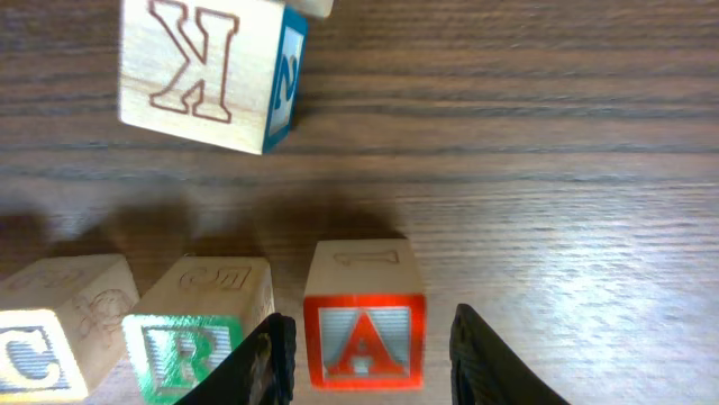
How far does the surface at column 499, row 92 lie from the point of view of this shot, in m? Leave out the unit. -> 0.101
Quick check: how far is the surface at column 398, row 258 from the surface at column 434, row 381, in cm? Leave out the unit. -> 6.1
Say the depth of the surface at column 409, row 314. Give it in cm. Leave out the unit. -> 9.0
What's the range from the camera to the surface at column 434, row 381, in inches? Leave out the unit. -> 5.3
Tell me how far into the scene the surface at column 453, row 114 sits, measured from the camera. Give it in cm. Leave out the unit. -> 10.3
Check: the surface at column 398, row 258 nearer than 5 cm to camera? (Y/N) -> N
